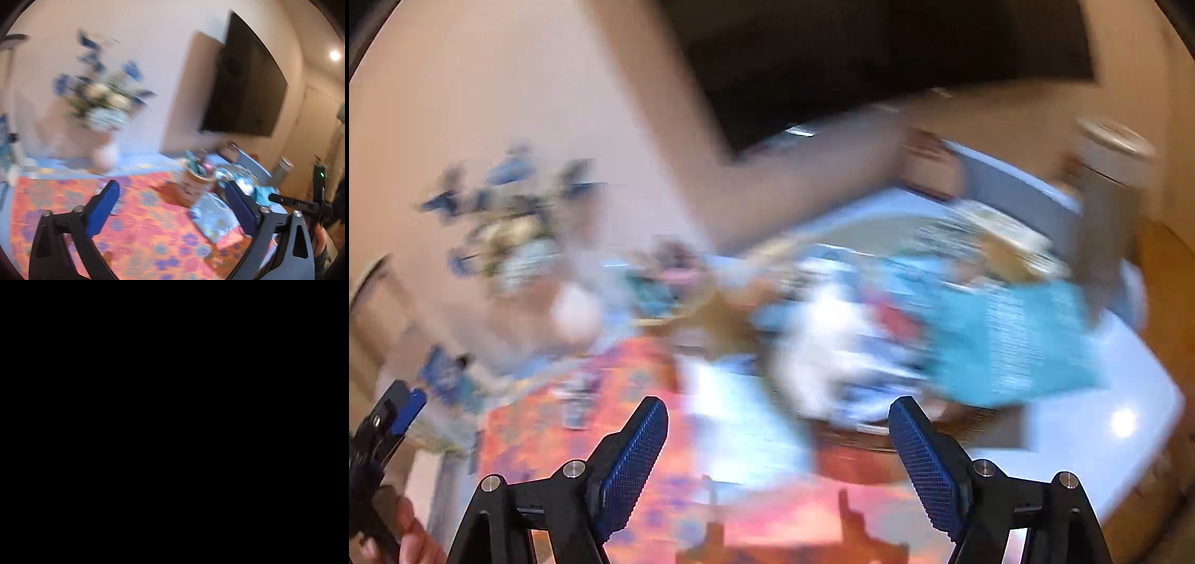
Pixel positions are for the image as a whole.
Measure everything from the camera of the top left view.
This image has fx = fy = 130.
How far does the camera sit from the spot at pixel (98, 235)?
about 214 millimeters
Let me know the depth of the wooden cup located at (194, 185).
about 325 millimeters
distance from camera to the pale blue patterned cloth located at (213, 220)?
about 289 millimeters
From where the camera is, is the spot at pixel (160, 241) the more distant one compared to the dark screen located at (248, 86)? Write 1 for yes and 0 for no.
0
